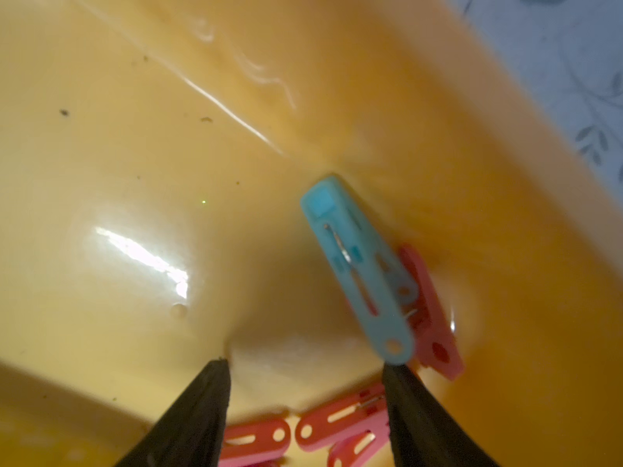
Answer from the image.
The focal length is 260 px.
[request] up/down in my cam frame to face the red plastic clothespin at (x=257, y=443)
[reply] Down
[request] What's the depth to the red plastic clothespin at (x=257, y=443)?
[reply] 10.5 cm
[request] Give the lateral move that would center the gripper on the red plastic clothespin at (x=257, y=443).
[reply] Left: 2.0 cm
